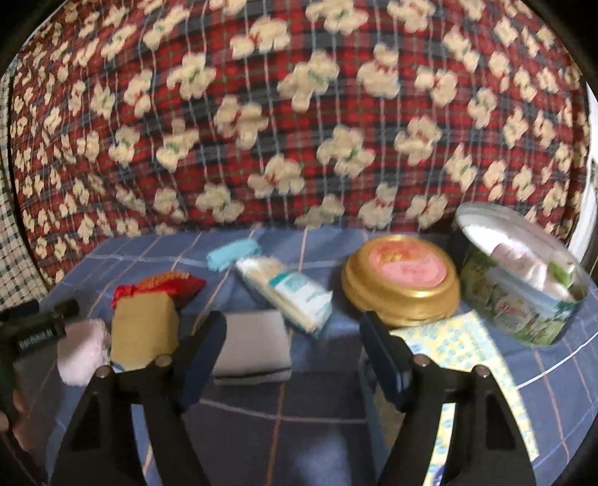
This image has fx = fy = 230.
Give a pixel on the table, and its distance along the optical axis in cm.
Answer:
329,441, 11.4 centimetres
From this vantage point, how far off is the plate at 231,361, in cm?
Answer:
Not in frame
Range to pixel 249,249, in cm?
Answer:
29.6
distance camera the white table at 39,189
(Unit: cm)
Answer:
Can't see any white table
